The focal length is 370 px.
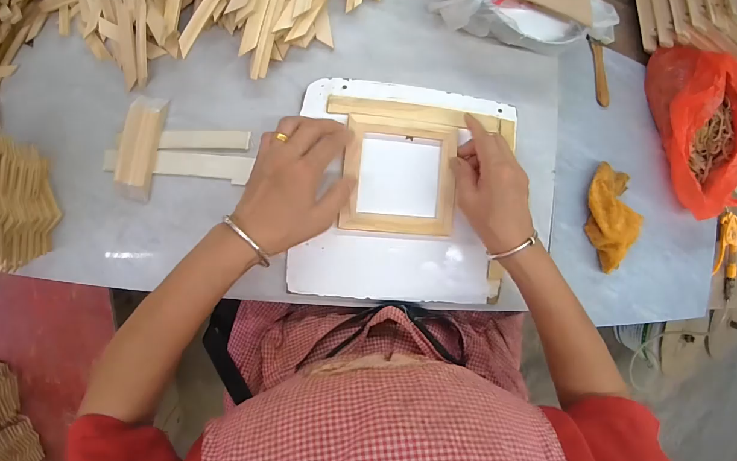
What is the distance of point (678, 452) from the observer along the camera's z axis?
1.338 metres

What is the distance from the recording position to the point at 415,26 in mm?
366

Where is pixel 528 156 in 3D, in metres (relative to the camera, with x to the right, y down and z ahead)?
(0.179, -0.086, 0.387)

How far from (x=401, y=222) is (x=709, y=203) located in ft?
1.433

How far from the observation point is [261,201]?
28.5 centimetres

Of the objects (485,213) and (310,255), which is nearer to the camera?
(485,213)

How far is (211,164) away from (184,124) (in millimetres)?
58

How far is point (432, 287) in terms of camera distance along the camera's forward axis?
387 millimetres

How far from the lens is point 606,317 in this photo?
1.358 feet

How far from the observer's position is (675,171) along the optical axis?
37.6 centimetres

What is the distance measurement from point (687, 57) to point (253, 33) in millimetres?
565

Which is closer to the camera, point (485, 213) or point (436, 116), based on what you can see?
point (485, 213)

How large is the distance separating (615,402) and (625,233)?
0.219 meters

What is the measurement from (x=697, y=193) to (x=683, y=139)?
7.6 centimetres

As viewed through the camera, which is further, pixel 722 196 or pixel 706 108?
pixel 722 196

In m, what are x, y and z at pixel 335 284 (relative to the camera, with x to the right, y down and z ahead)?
(-0.034, 0.055, 0.376)

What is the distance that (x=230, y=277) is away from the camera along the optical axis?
0.268 meters

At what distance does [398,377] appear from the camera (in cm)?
23.3

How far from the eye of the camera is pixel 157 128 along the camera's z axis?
335 mm

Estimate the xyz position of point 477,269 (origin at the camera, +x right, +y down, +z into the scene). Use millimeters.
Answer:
(118, 42, 391)

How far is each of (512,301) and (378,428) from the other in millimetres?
269
